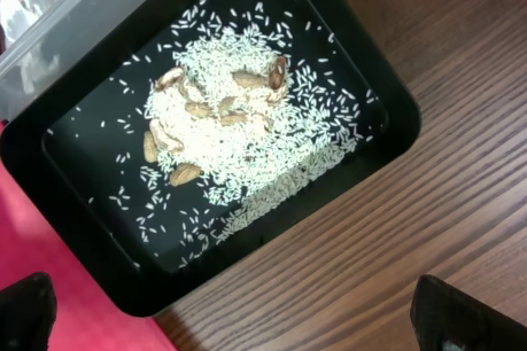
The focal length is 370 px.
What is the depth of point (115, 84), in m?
0.303
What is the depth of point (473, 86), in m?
0.273
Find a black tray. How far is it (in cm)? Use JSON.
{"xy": [67, 172], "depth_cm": 32.2}
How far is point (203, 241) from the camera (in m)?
0.318
